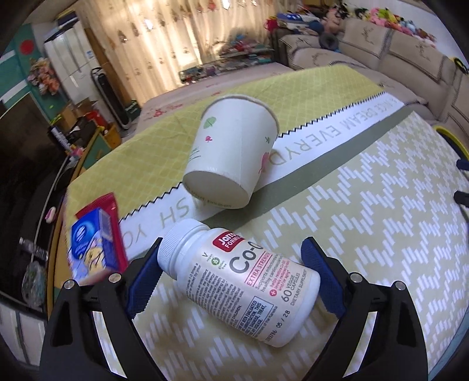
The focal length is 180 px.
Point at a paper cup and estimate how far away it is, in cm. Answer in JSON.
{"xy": [232, 155], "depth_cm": 10.7}
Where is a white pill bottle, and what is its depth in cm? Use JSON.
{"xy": [240, 281], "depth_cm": 7.3}
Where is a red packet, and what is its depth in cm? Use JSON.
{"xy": [115, 224], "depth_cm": 14.8}
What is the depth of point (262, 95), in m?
0.214
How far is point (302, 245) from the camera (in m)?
0.108
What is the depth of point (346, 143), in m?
0.158
